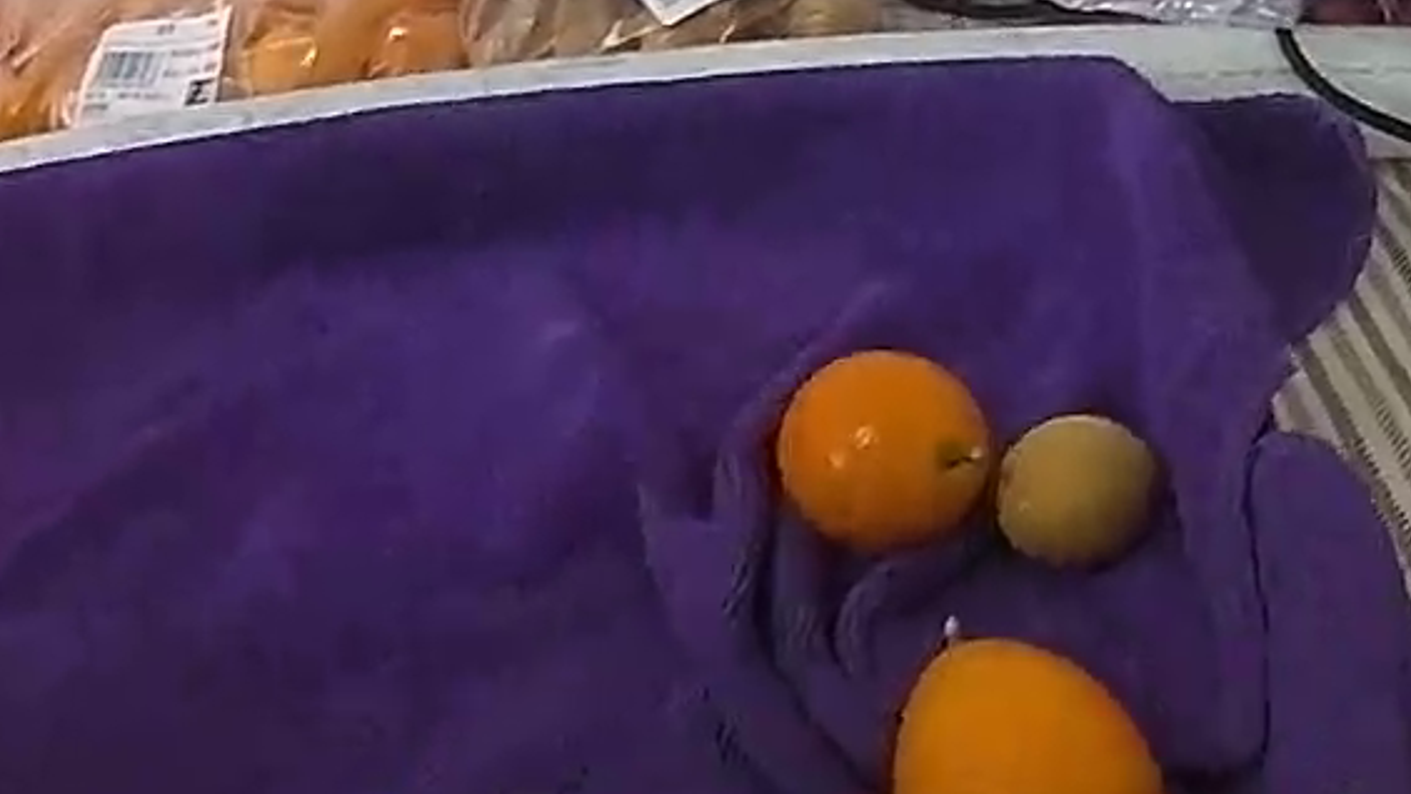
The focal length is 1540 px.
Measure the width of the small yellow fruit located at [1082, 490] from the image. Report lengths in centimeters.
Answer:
2.4 cm
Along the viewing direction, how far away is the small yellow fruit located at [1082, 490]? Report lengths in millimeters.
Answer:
227 mm
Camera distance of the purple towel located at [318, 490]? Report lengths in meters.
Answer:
0.265 m
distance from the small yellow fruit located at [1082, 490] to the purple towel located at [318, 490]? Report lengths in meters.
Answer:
0.135 m
